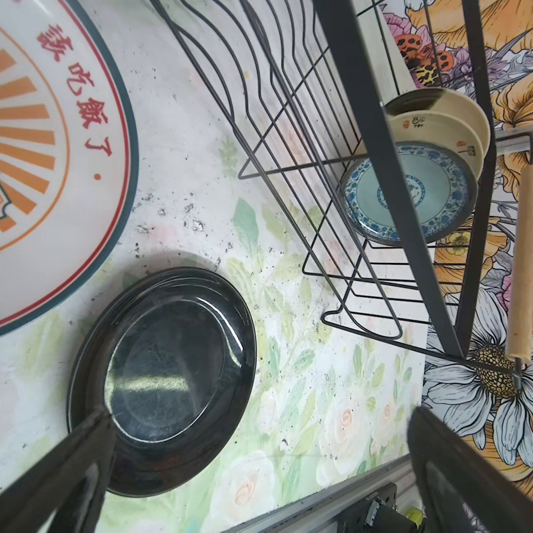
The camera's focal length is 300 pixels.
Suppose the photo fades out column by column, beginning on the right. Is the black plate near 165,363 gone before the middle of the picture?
no

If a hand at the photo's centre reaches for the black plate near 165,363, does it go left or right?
left

